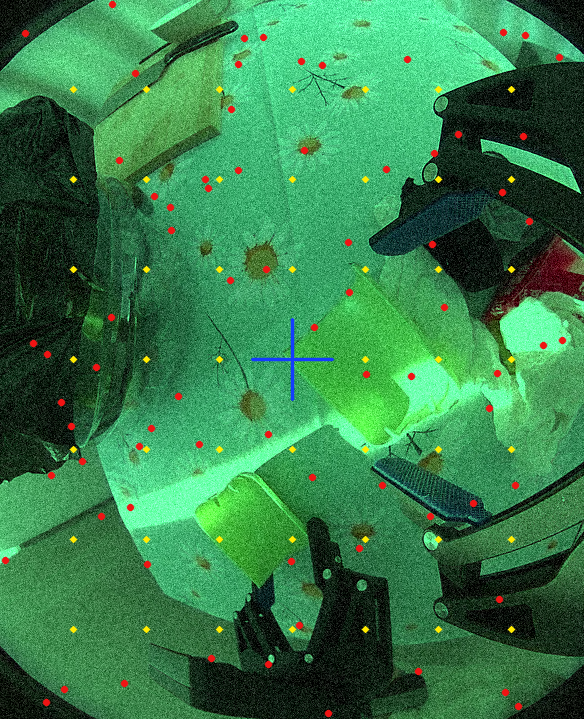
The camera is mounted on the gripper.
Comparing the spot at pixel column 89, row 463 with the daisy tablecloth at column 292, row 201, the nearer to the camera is the daisy tablecloth at column 292, row 201.
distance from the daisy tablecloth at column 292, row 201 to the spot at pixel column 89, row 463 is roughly 1363 mm
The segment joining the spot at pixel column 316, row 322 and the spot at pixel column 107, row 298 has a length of 128 mm.
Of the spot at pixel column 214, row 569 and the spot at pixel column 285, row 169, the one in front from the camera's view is the spot at pixel column 285, row 169.
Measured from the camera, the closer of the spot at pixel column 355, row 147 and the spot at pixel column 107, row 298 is the spot at pixel column 107, row 298.
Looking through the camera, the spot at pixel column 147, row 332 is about 157 mm away.
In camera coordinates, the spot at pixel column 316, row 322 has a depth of 180 mm.
